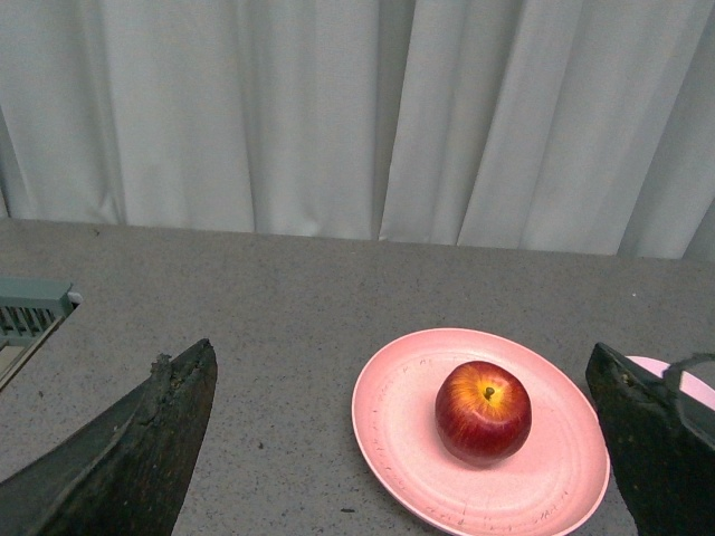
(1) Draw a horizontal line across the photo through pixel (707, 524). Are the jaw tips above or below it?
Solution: The jaw tips appear above pixel (707, 524) in the photo.
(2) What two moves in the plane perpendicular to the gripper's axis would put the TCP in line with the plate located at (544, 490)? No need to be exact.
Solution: Go 145 mm to the right and 271 mm down.
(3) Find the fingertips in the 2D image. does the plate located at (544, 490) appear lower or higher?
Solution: The plate located at (544, 490) is lower in the 2D image.
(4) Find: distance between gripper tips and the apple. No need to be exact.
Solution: 276 mm.
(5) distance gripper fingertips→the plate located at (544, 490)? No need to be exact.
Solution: It's 341 mm.
